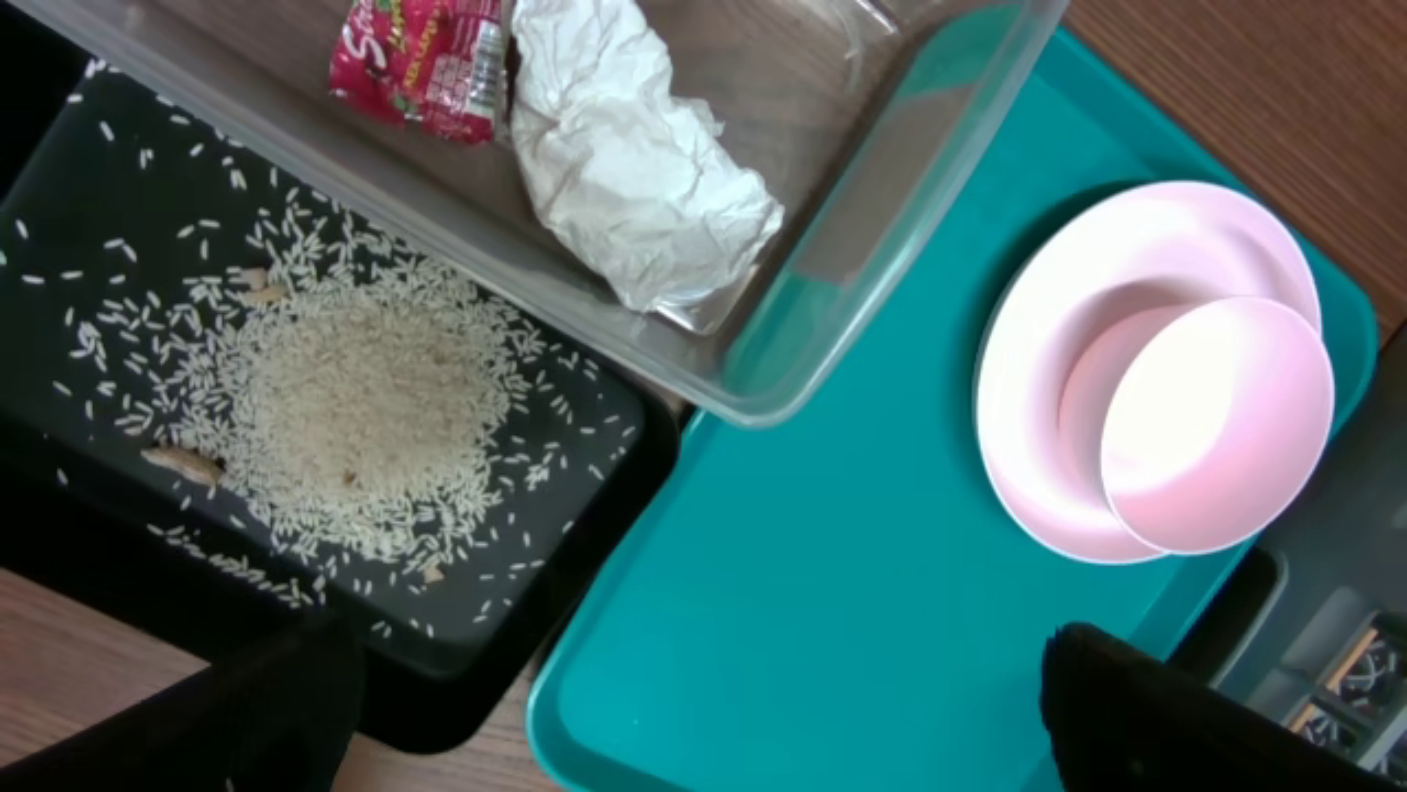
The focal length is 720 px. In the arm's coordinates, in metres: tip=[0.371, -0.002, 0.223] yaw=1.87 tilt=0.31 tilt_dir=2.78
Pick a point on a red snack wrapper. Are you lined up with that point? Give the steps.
Red snack wrapper: at (418, 56)
Spot straight below the gripper: (605, 365)
Gap right in the image ≈ -0.067 m
Gap up in the image ≈ 0.118 m
Image right, in the arm's axes = (cos(yaw), sin(yaw)) = (cos(1.87), sin(1.87)) = (-0.295, 0.956)
Image up, in the arm's axes = (-sin(yaw), cos(yaw)) = (-0.956, -0.295)
Move = gap right × image right + gap up × image up = -0.067 × (-0.295, 0.956) + 0.118 × (-0.956, -0.295) = (-0.093, -0.099) m
Goal = tip + move = (0.371, -0.002) + (-0.093, -0.099) = (0.278, -0.101) m
Length of the move = √((-0.093)² + (-0.099)²) = 0.136 m
Lined up (within 0.02 m)? 0.136 ≥ 0.02, so no
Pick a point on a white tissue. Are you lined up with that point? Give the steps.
White tissue: at (667, 216)
Spot straight below the gripper: (605, 365)
Gap right in the image ≈ 0.020 m
Gap up in the image ≈ 0.062 m
Image right, in the arm's axes = (cos(yaw), sin(yaw)) = (cos(1.87), sin(1.87)) = (-0.295, 0.956)
Image up, in the arm's axes = (-sin(yaw), cos(yaw)) = (-0.956, -0.295)
Move = gap right × image right + gap up × image up = 0.020 × (-0.295, 0.956) + 0.062 × (-0.956, -0.295) = (-0.065, 0.001) m
Goal = tip + move = (0.371, -0.002) + (-0.065, 0.001) = (0.306, -0.001) m
Length of the move = √((-0.065)² + 0.001²) = 0.065 m
Lined up (within 0.02 m)? 0.065 ≥ 0.02, so no
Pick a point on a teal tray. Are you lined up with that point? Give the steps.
Teal tray: at (827, 603)
Spot straight below the gripper: (605, 365)
Gap right in the image ≈ 0.109 m
Gap up in the image ≈ -0.125 m
Image right, in the arm's axes = (cos(yaw), sin(yaw)) = (cos(1.87), sin(1.87)) = (-0.295, 0.956)
Image up, in the arm's axes = (-sin(yaw), cos(yaw)) = (-0.956, -0.295)
Move = gap right × image right + gap up × image up = 0.109 × (-0.295, 0.956) + (-0.125) × (-0.956, -0.295) = (0.087, 0.141) m
Goal = tip + move = (0.371, -0.002) + (0.087, 0.141) = (0.458, 0.139) m
Length of the move = √(0.087² + 0.141²) = 0.166 m
Lined up (within 0.02 m)? 0.166 ≥ 0.02, so no
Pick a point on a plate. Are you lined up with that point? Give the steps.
Plate: at (1175, 243)
Spot straight below the gripper: (605, 365)
Gap right in the image ≈ 0.269 m
Gap up in the image ≈ 0.056 m
Image right, in the arm's axes = (cos(yaw), sin(yaw)) = (cos(1.87), sin(1.87)) = (-0.295, 0.956)
Image up, in the arm's axes = (-sin(yaw), cos(yaw)) = (-0.956, -0.295)
Move = gap right × image right + gap up × image up = 0.269 × (-0.295, 0.956) + 0.056 × (-0.956, -0.295) = (-0.133, 0.241) m
Goal = tip + move = (0.371, -0.002) + (-0.133, 0.241) = (0.238, 0.239) m
Length of the move = √((-0.133)² + 0.241²) = 0.275 m
Lined up (within 0.02 m)? 0.275 ≥ 0.02, so no
